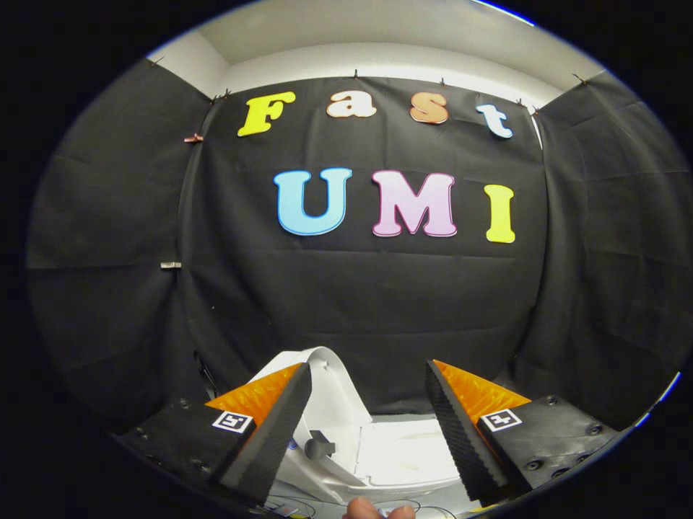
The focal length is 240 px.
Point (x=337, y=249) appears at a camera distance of 90.7 cm.
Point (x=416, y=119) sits 91.8 cm from the camera.
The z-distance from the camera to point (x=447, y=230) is 90.1 cm.
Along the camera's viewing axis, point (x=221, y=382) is 93.0 cm out.
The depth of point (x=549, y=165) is 82.9 cm.
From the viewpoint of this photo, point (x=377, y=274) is 90.2 cm away.
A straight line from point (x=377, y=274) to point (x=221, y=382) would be 101.5 cm long.
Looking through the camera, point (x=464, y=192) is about 90.6 cm away.
